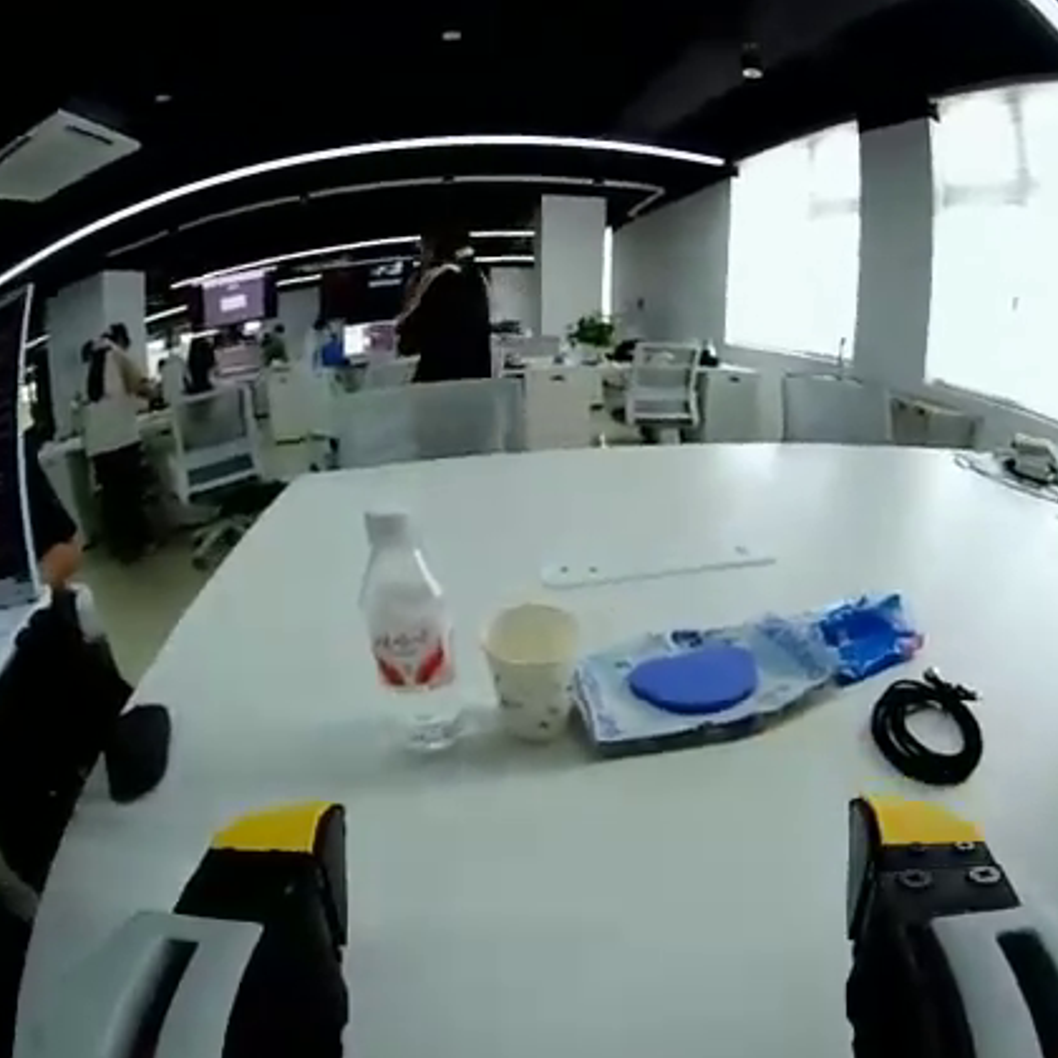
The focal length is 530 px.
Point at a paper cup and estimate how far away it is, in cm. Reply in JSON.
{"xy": [530, 671], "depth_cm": 33.6}
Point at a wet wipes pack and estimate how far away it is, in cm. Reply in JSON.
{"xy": [696, 681], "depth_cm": 41.9}
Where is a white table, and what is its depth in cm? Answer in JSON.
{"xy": [608, 983], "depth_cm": 20.9}
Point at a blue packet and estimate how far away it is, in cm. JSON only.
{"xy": [867, 636], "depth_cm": 47.6}
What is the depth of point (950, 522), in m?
0.81
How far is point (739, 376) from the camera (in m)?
3.39
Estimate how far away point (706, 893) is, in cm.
25.9
